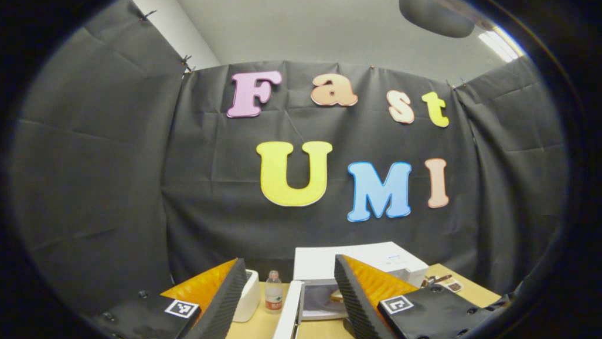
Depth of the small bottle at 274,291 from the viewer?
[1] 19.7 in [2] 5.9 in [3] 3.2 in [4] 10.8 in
1

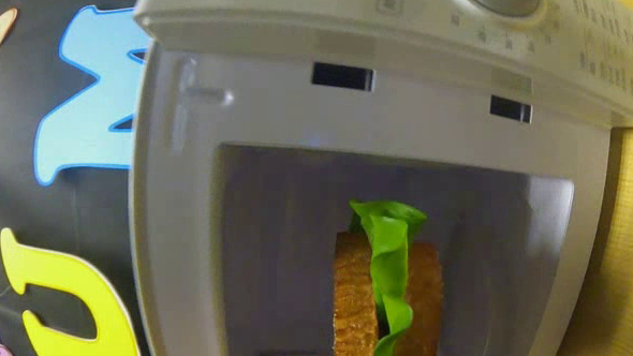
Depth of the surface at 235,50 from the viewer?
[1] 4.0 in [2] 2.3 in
1

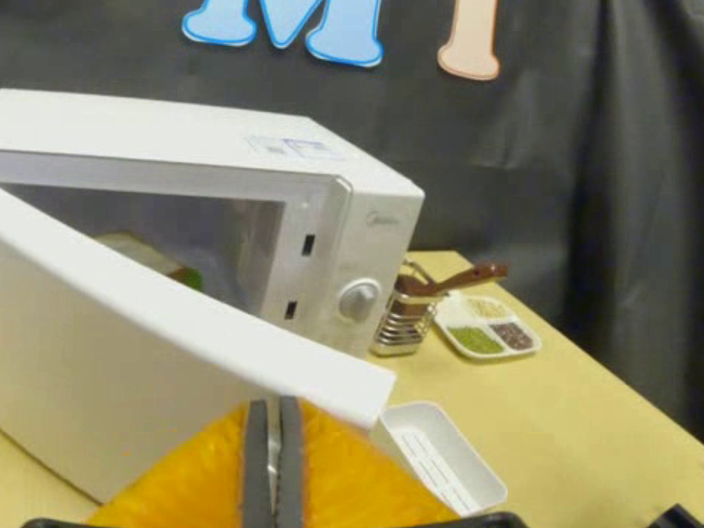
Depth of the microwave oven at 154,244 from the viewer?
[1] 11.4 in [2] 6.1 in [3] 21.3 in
3

